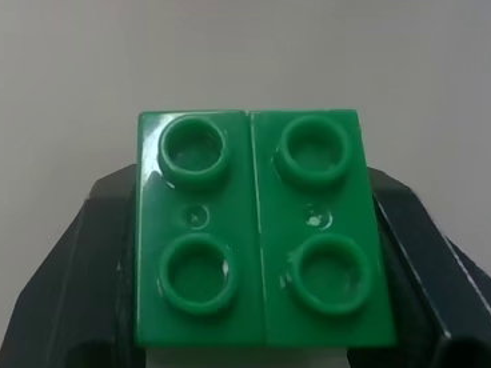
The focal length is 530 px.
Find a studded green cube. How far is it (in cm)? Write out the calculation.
Location: (259, 254)
Endpoints: (136, 228), (375, 228)
Size in pixels = 375 - 136 = 239 px
Real size: about 3.2 cm
Depth = focal length * real size / size in pixels = 530 * 3.2 / 239 = 7.1 cm
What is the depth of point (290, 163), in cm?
7.1
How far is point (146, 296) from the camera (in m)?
0.069
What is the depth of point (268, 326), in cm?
6.6
